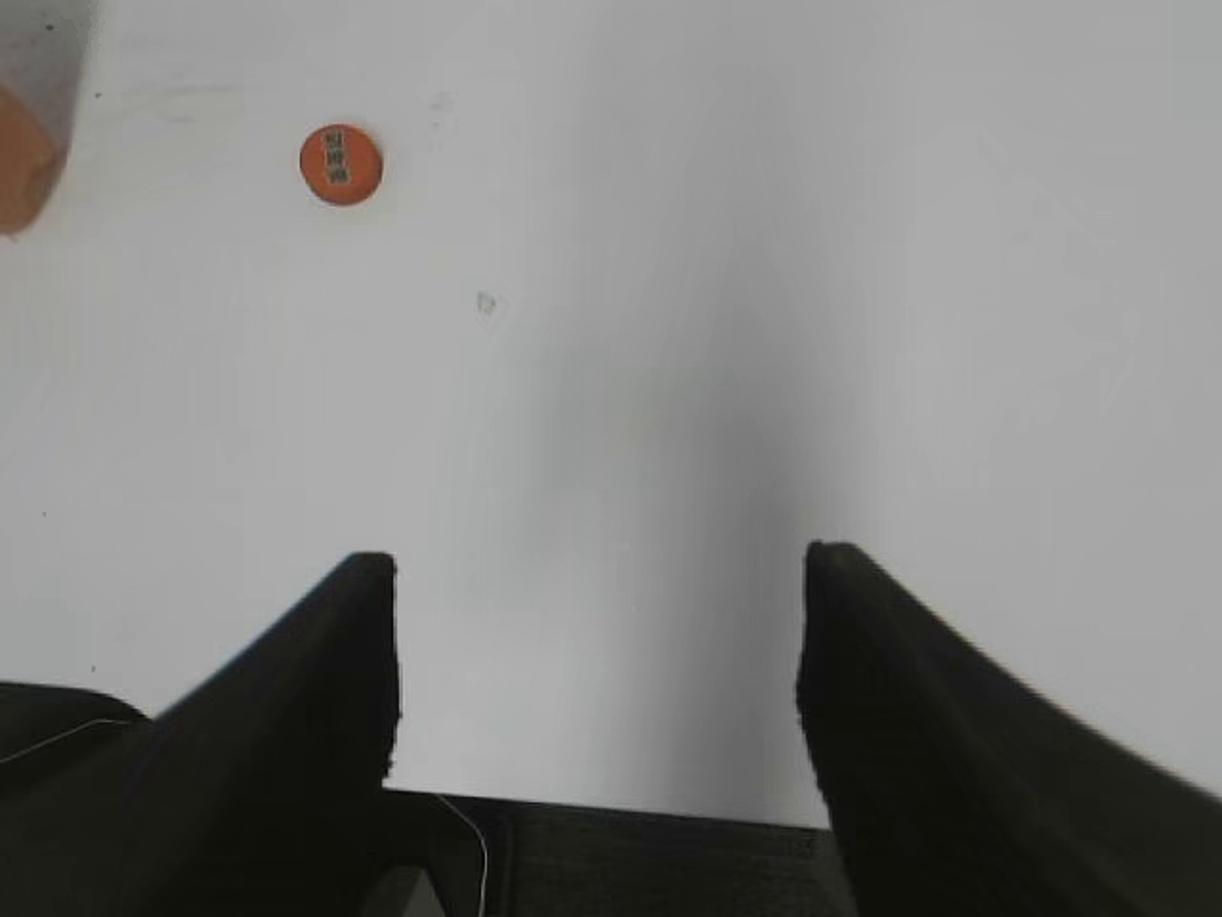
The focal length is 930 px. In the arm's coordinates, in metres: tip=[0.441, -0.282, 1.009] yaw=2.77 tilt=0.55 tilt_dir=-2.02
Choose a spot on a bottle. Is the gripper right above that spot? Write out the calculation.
Bottle: pixel (25, 163)
Spot straight below the gripper: (567, 567)
Error right in the picture ≈ -0.191 m
Error up in the picture ≈ 0.144 m
Picture right, in the arm's axes = (cos(yaw), sin(yaw)) = (cos(2.77), sin(2.77)) = (-0.932, 0.363)
Picture up, in the arm's axes = (-sin(yaw), cos(yaw)) = (-0.363, -0.932)
Move = error right · picture right + error up · picture up = -0.191 · (-0.932, 0.363) + 0.144 · (-0.363, -0.932) = (0.126, -0.204) m
Goal = tip + move = (0.441, -0.282) + (0.126, -0.204) = (0.567, -0.486) m
Distance to move = √(0.126² + (-0.204)²) = 0.240 m
Lined up (within 0.02 m)? 0.240 ≥ 0.02, so no
